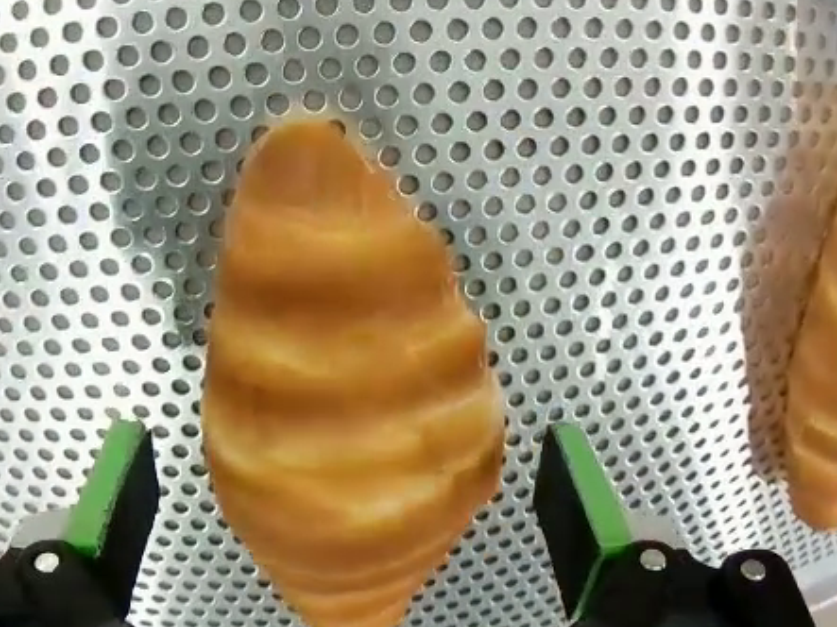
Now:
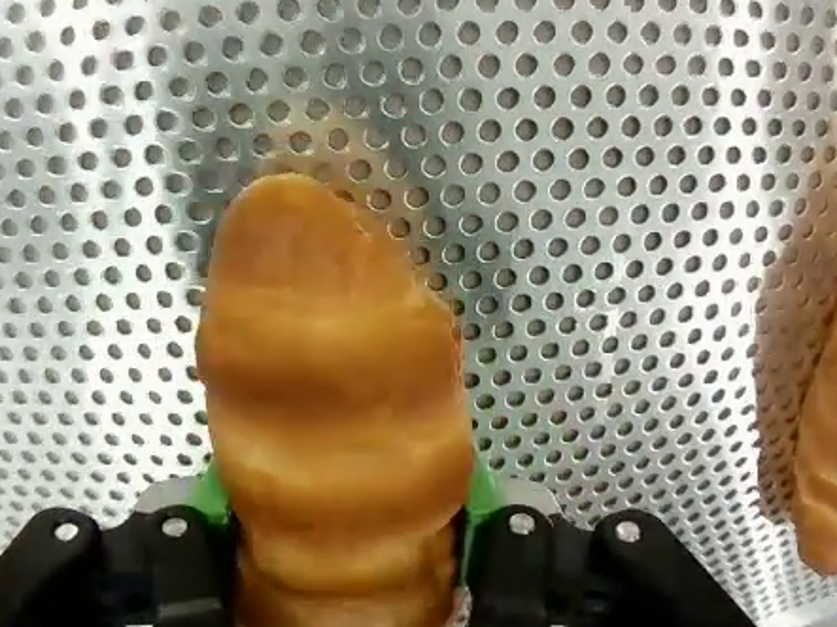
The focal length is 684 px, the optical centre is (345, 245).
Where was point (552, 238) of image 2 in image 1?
[521, 197]
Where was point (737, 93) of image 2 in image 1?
[694, 54]
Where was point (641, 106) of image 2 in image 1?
[602, 67]
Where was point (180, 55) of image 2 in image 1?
[163, 21]
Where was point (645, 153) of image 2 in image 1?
[607, 114]
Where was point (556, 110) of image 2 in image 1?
[521, 71]
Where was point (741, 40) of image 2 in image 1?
[696, 5]
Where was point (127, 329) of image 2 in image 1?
[107, 297]
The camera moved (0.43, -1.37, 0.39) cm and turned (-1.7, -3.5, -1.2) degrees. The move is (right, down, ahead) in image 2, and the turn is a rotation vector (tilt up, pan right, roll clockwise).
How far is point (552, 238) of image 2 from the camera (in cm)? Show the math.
Same point in image 1: (521, 197)
Lens distortion: small
Without the rotation = (521, 197) rotated by (1.7, 3.5, 1.2) degrees = (568, 180)
Shift in y = 180 − 238 = -58 px
Pixels from centre = 180 − 245 = -65 px
Depth = (focal length × move down − pixels from centre × move ahead) / shift = (684 × (-1.37) − (-65) × 0.39) / (-58) = (-937.08 − (-25.35)) / (-58) = -911.73 / (-58) = 15.7 cm
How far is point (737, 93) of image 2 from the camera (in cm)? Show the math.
Same point in image 1: (694, 54)
Lens distortion: too large to triangulate
Depth ≈ 13.8 cm
